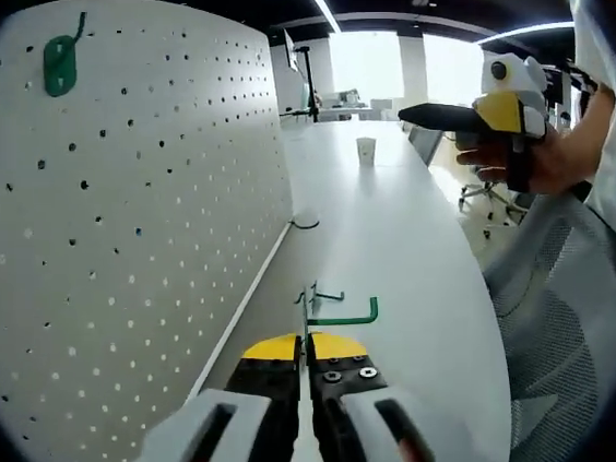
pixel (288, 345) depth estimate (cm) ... 9.2
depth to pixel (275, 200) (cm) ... 39.3
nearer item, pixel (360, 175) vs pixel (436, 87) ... pixel (360, 175)
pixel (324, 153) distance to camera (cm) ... 91.4
